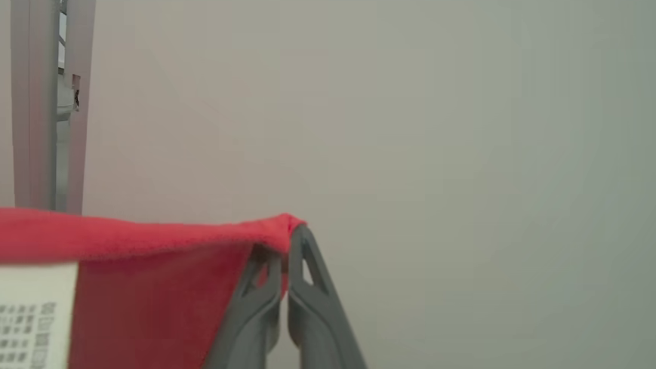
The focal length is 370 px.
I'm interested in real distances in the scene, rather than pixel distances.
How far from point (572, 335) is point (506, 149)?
21.4 centimetres

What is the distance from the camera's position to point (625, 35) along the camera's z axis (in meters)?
0.31

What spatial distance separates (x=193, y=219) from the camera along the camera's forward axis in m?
0.37

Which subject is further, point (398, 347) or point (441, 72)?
point (398, 347)

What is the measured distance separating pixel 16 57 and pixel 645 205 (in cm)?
58.3

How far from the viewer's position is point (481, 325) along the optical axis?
0.41 meters

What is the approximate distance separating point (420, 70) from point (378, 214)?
0.442ft

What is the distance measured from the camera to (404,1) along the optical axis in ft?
1.00

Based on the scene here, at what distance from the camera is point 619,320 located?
40.2cm

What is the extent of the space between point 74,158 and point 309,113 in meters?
0.24

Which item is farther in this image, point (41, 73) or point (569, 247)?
point (569, 247)

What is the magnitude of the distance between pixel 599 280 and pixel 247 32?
398 mm

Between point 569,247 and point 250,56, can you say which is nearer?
point 250,56

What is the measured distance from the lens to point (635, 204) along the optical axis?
360 millimetres

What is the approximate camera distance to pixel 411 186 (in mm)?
358

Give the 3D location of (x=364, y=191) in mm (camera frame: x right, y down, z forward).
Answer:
(33, 6, 360)

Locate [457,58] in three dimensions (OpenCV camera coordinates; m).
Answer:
(0.104, -0.103, 0.319)

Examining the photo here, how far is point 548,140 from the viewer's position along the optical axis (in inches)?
13.47

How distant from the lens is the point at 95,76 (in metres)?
0.32

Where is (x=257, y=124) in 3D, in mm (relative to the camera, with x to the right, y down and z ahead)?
(-65, -55, 338)

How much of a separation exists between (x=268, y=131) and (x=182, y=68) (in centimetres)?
9.6
